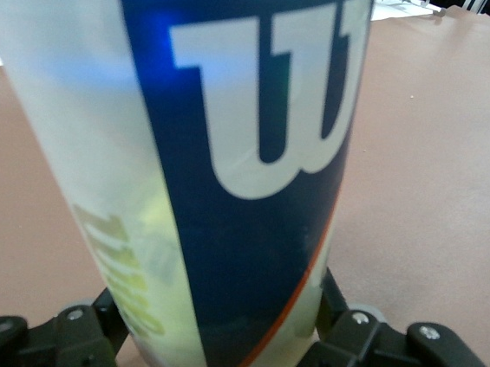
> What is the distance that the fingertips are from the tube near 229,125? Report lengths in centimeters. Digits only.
12.0
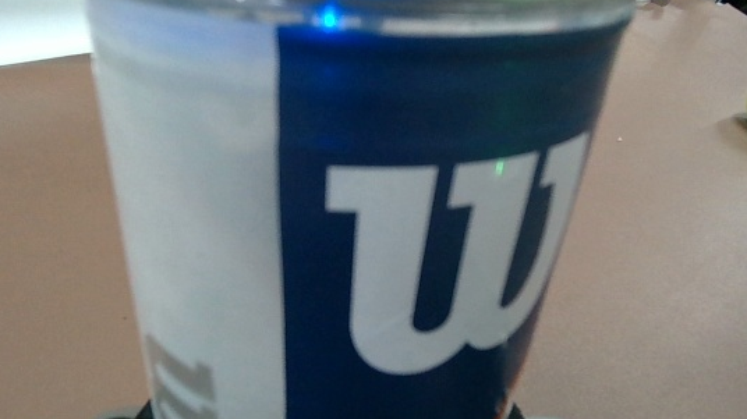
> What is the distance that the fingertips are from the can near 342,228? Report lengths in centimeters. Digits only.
11.9
